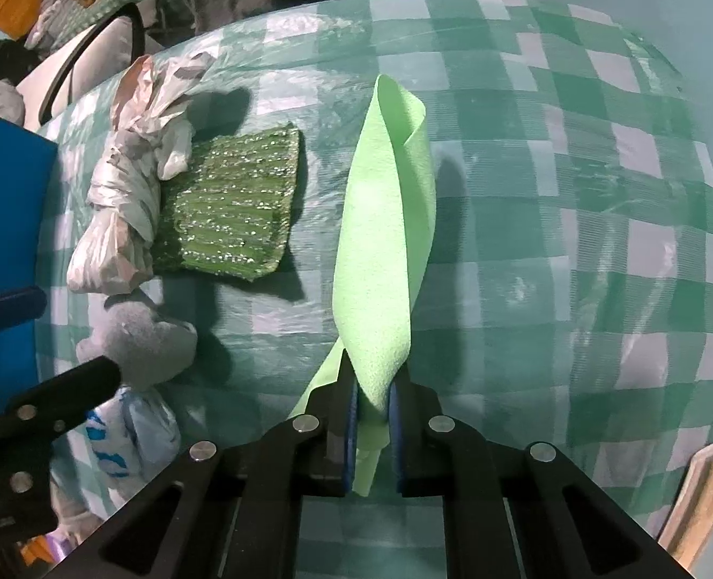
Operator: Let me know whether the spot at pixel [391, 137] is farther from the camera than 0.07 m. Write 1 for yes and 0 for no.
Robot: 1
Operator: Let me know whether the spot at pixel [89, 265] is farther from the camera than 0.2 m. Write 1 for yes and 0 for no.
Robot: 0
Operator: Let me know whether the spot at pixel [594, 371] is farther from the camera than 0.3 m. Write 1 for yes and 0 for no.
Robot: 0
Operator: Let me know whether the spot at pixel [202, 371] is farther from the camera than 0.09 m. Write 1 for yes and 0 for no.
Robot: 1
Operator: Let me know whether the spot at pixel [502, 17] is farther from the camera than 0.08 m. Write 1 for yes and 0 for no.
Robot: 1
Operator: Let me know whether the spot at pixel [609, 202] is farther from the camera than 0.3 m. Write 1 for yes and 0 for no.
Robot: 0
